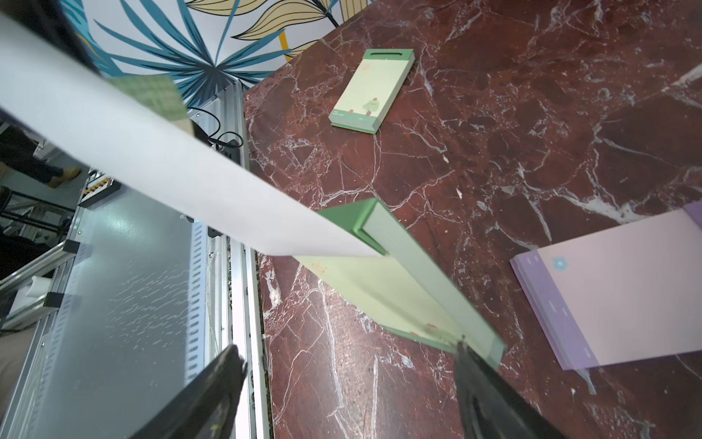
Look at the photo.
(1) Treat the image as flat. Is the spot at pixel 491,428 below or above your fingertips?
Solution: below
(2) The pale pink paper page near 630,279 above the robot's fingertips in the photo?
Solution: yes
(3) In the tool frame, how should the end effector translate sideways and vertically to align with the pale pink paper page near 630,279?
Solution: 23.6 centimetres to the right / 4.8 centimetres down
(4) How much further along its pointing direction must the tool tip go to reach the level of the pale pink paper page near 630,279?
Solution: 10.1 centimetres
